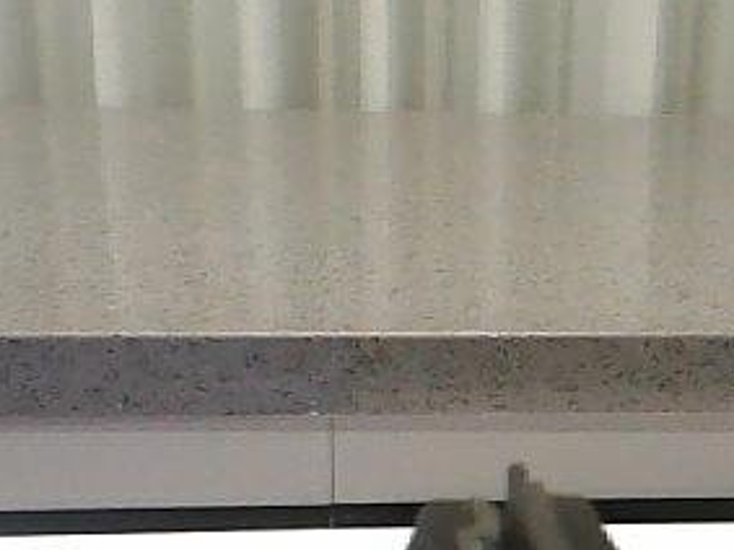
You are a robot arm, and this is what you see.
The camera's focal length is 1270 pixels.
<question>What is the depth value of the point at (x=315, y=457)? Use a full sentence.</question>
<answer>The point at (x=315, y=457) appears at a camera distance of 584 millimeters.</answer>
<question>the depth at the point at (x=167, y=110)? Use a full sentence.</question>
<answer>The point at (x=167, y=110) lies at roughly 1115 millimeters from the camera.</answer>
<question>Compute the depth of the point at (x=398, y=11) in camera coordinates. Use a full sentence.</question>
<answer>The point at (x=398, y=11) has a depth from the camera of 1072 millimeters.</answer>
